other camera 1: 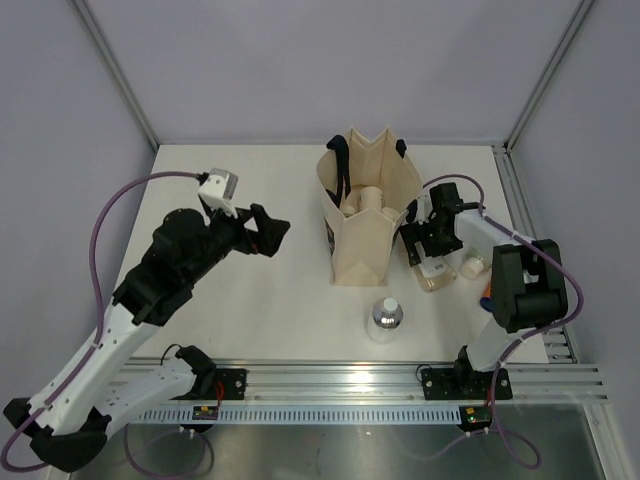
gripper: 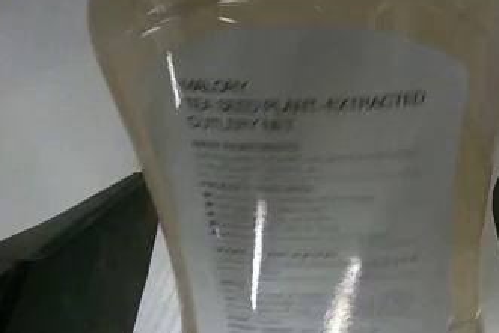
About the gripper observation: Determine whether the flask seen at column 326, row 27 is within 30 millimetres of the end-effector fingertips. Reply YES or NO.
NO
